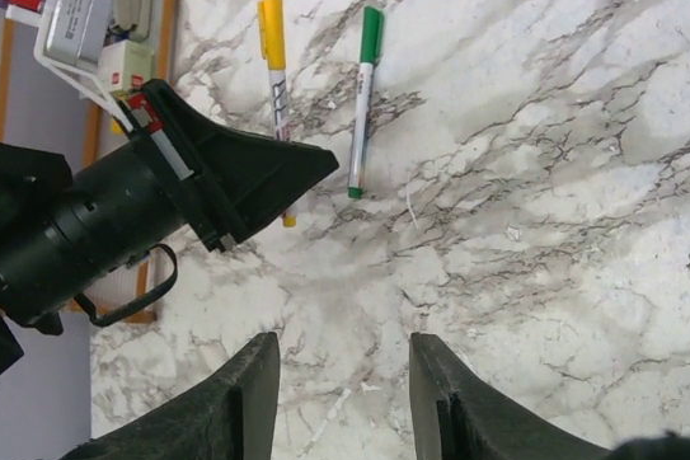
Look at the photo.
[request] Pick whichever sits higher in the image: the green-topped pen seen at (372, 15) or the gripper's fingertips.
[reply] the green-topped pen seen at (372, 15)
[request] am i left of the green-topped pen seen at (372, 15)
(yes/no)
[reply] yes
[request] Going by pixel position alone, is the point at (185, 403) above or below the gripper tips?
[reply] below
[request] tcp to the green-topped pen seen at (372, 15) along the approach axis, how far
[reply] approx. 12.7 inches
